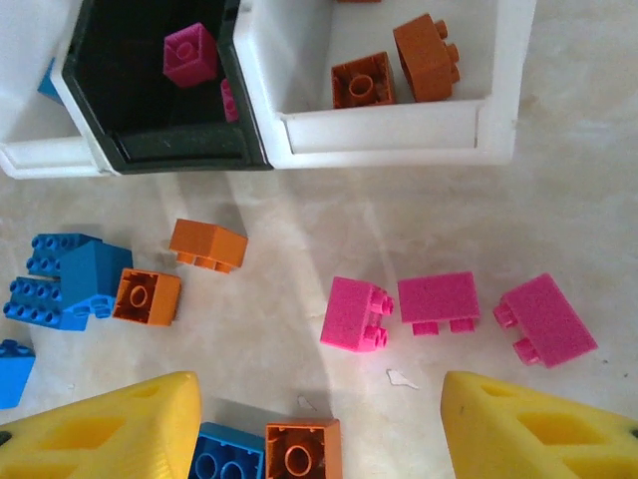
[request] A helper must lay a rope straight from the camera to one object. Which requires the longest rope, the orange lego near (204, 244) or the pink lego near (556, 338)?
[reply] the orange lego
[request] If the blue lego near (16, 356) were moved to the other side of the pink lego near (556, 338), which way would it travel in the picture, left or right?
[reply] right
[request] If the pink lego near (556, 338) tows the blue lego near (16, 356) behind it, which way is the pair heading in the image, left or right?
[reply] right
[request] If I rotate the picture 270 degrees clockwise, is the gripper below or above the orange lego near (204, 244)?
[reply] above
[request] Starting at the camera, which would the arm touch after the longer straight move, the pink lego near (556, 338) or the blue lego near (16, 356)?
[reply] the blue lego
